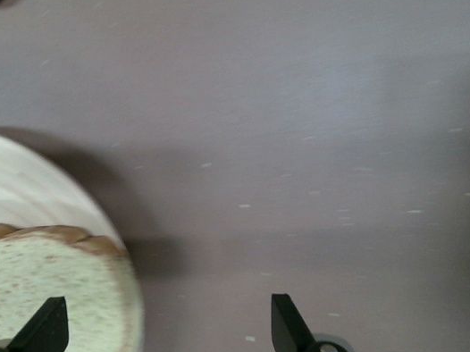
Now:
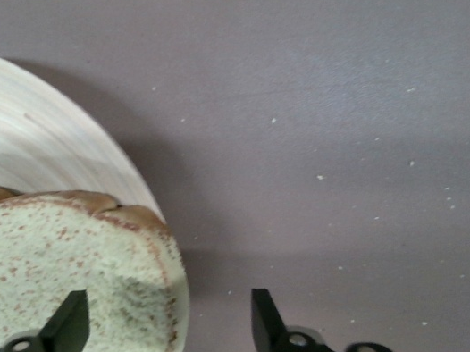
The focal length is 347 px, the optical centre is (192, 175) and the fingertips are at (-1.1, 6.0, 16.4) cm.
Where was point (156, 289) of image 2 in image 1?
[116, 295]
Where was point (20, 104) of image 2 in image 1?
[16, 165]
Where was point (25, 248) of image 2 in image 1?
[23, 269]
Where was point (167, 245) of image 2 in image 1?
[122, 264]
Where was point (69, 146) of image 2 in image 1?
[52, 193]
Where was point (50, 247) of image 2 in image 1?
[41, 268]
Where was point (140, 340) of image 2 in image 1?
[107, 333]
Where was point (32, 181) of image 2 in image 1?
[27, 219]
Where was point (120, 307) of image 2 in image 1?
[91, 309]
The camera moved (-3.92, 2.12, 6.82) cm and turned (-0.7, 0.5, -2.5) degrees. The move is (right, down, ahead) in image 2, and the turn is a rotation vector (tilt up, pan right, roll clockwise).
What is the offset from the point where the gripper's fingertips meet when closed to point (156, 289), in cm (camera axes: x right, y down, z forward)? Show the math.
Same point in image 1: (116, 295)
Lens distortion: small
With the camera's turn undone = (116, 295) rotated by (0.7, -0.5, 2.5) degrees = (108, 287)
Parallax in x = 108 - 156 = -48 px
Pixels from centre = 108 - 192 = -84 px
Depth = (focal length · move right - pixels from centre · move ahead) / parallax = (347 · (-3.92) - (-84) · 6.82) / (-48) = (-1360.24 - (-572.88)) / (-48) = -787.36 / (-48) = 16.4 cm
Right of the camera = (x - centre x) · depth / focal length = (156 - 192) · 16.4 / 347 = -1.7 cm
Down from the camera = (y - centre y) · depth / focal length = (289 - 175) · 16.4 / 347 = 5.4 cm
From the fingertips = (right, down, depth) - fingertips = (-1.7, 5.4, 16.4) - (-1.1, 6.0, 16.4) = (-0.6, -0.6, 0.0) cm
Would the fingertips close on that exact spot? yes
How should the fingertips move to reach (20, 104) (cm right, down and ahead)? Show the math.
Same point in image 1: (16, 165)
Lens distortion: small
With the camera's turn undone = (16, 165) rotated by (0.7, -0.5, 2.5) degrees = (13, 153)
Parallax in y = 153 - 104 = 49 px
Pixels from centre = 153 - 175 = -22 px
Depth = (focal length · move down - pixels from centre · move ahead) / parallax = (347 · 2.12 - (-22) · 6.82) / 49 = (735.64 - (-150.04)) / 49 = 885.68 / 49 = 18.1 cm
Right of the camera = (x - centre x) · depth / focal length = (20 - 192) · 18.1 / 347 = -9.0 cm
Down from the camera = (y - centre y) · depth / focal length = (104 - 175) · 18.1 / 347 = -3.7 cm
From the fingertips = (right, down, depth) - fingertips = (-9.0, -3.7, 18.1) - (-1.1, 6.0, 16.4) = (-7.9, -9.7, 1.7) cm
Would the fingertips close on that exact spot? no
